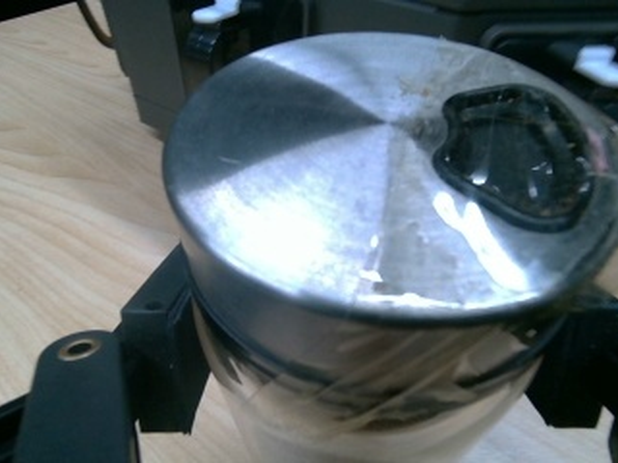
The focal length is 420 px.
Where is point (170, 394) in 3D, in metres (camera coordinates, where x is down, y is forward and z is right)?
(0.028, 0.072, -0.024)

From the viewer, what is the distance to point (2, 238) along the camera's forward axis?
0.711 feet

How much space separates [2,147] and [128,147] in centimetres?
8.2

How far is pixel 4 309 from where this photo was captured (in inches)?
7.38

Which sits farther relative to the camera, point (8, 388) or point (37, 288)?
point (37, 288)

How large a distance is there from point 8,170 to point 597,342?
30.1 cm

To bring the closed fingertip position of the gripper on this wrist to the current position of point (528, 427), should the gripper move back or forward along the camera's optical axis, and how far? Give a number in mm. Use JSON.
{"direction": "forward", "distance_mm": 36}

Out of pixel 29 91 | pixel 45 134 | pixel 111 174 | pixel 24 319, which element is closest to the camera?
pixel 24 319

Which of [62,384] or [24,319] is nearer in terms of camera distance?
[62,384]

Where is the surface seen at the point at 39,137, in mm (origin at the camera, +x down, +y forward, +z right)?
(-62, 277, -178)

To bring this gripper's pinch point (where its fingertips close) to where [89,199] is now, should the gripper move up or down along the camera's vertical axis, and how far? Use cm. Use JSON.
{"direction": "up", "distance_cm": 2.6}

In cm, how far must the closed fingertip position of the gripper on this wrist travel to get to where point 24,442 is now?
7.8

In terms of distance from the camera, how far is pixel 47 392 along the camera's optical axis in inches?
2.22

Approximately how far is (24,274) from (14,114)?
6.25 inches

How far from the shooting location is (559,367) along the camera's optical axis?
0.235 ft

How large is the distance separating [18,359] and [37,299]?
0.029m

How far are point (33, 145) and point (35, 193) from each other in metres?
0.052

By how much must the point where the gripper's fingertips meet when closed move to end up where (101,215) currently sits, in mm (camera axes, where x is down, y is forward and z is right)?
(-17, 116, -123)

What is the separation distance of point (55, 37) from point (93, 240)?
28.2cm

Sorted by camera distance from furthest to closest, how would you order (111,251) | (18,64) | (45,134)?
(18,64)
(45,134)
(111,251)

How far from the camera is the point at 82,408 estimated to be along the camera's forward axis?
5.4 cm

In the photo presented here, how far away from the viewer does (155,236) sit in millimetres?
216

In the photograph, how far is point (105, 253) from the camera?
0.209m

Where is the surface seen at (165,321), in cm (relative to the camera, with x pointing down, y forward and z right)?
(1.5, 6.9, -2.4)

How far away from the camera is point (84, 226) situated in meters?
0.222

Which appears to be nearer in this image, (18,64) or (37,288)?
(37,288)

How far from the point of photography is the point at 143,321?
6.9 cm
